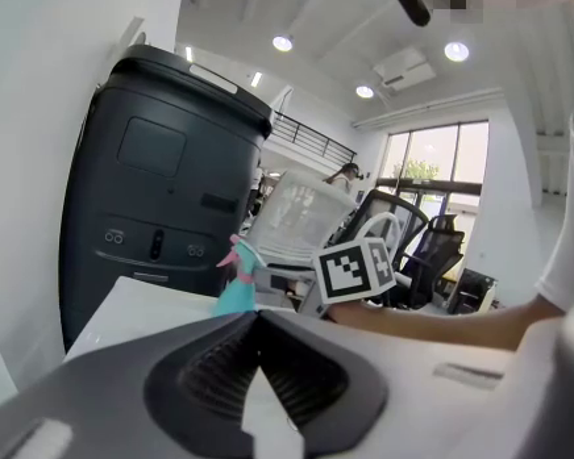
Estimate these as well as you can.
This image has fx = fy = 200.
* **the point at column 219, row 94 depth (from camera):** 42cm
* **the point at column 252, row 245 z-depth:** 82cm
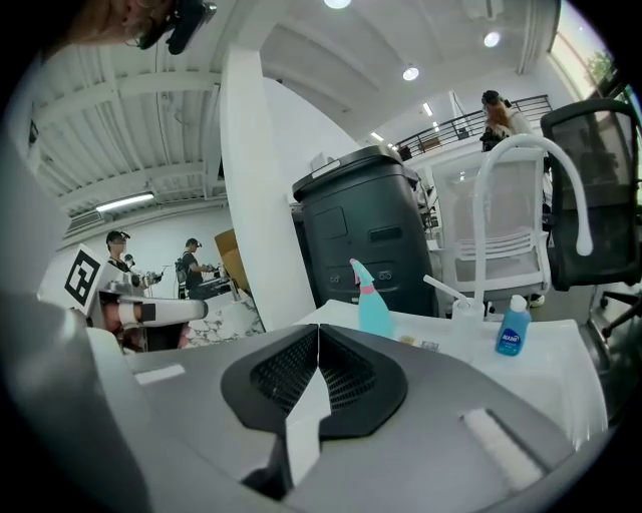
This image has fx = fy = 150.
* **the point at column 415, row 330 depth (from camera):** 29cm
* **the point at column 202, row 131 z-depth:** 143cm
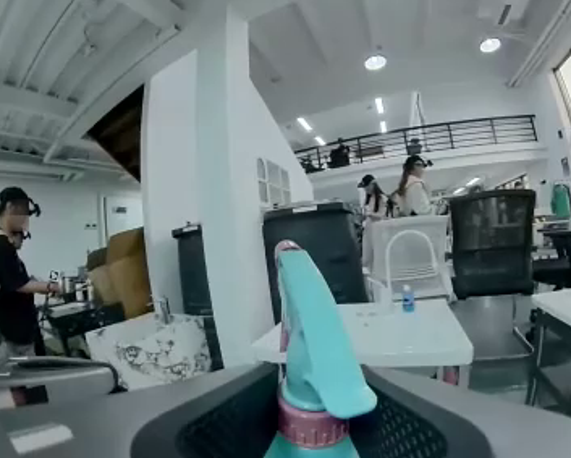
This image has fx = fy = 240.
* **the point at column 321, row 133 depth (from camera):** 710cm
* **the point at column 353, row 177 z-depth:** 649cm
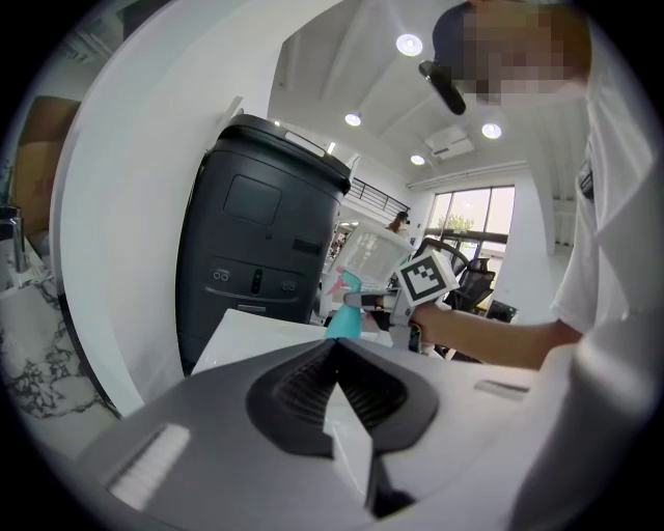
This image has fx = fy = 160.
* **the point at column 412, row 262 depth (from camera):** 22cm
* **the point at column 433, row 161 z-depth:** 479cm
